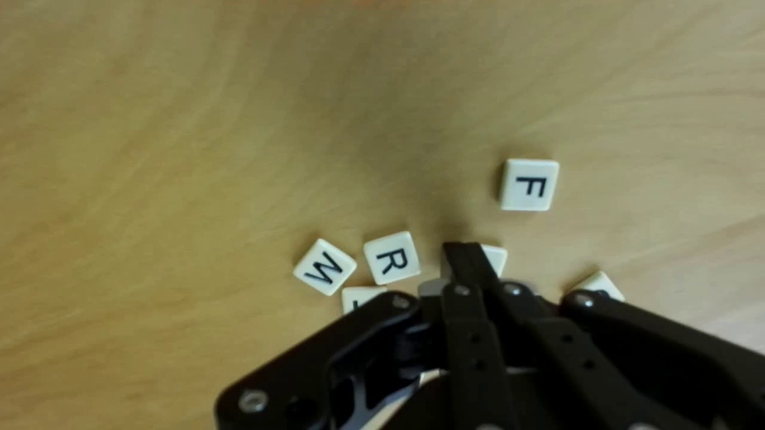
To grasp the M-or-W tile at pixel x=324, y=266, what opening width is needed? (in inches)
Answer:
The M-or-W tile at pixel x=324, y=266 is roughly 0.7 in across.
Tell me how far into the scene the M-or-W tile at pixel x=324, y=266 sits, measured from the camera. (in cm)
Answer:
Relative to the camera, the M-or-W tile at pixel x=324, y=266 sits at a depth of 16.7 cm.
